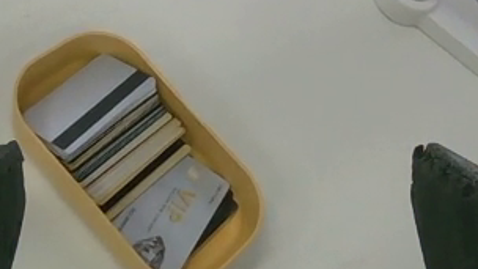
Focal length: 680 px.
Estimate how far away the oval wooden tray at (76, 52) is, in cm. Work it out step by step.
Physical span ~ 19.4 cm
Edge pixels: (42, 55), (227, 266)
Span in the image = sqrt((227 - 42)**2 + (266 - 55)**2) = 281 px
Depth = focal length * physical span / span in the image = 680 * 19.4 / 281 = 46.9 cm
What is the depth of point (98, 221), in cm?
43.8
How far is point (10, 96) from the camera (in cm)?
48.8
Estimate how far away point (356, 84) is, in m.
0.597
